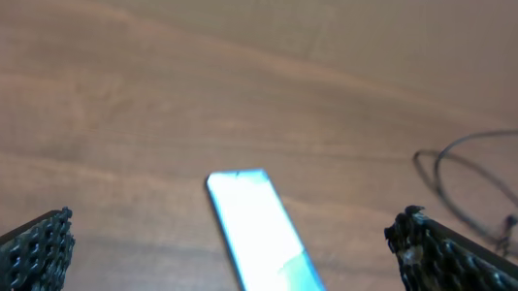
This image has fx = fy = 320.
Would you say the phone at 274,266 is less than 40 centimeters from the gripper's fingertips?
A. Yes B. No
A. Yes
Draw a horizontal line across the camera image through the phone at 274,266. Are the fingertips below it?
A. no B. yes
A. no
